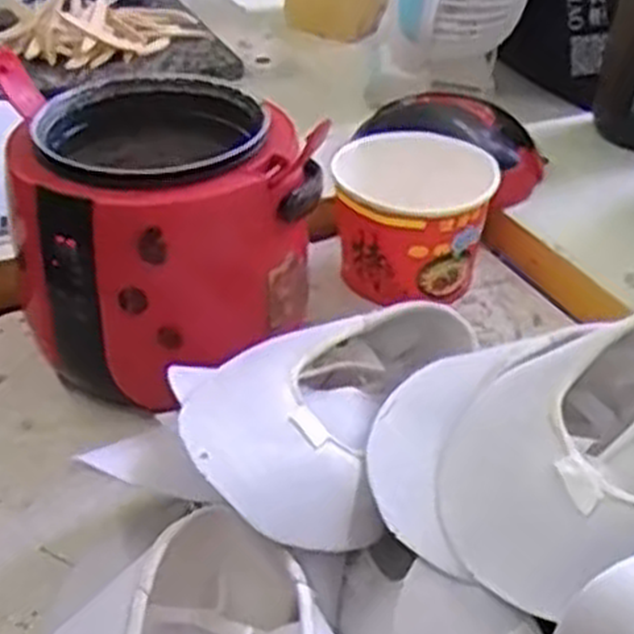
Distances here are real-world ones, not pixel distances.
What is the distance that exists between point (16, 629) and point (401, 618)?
7.81 inches

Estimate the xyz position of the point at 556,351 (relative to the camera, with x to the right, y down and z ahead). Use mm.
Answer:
(114, 17, 460)

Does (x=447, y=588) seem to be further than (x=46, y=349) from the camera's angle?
No

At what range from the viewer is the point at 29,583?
50.3 centimetres

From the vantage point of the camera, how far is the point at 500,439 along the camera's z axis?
435 mm

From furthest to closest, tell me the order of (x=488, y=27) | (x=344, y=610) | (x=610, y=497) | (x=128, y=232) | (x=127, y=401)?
(x=488, y=27), (x=127, y=401), (x=128, y=232), (x=344, y=610), (x=610, y=497)

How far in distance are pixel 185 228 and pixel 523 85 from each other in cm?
67.7

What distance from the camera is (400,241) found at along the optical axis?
687 mm

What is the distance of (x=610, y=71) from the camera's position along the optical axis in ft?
2.951

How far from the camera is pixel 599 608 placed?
1.072 ft

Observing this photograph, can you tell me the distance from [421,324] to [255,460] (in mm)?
158

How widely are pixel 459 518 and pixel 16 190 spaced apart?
33.8 centimetres

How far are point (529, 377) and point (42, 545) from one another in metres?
0.278

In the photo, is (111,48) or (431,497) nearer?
(431,497)

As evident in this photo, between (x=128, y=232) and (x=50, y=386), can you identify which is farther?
(x=50, y=386)

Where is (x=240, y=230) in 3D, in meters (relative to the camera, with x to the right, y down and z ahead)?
(-0.044, -0.049, 0.557)

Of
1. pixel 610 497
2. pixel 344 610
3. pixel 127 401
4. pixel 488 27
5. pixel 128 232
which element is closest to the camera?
pixel 610 497

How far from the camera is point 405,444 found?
45.7 cm

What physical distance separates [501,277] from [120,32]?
1.706 ft

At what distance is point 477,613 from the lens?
0.415 metres

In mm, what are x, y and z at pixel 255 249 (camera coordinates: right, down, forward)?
(-36, -39, 569)

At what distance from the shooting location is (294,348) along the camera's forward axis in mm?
502

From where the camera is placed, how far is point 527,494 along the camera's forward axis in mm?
418
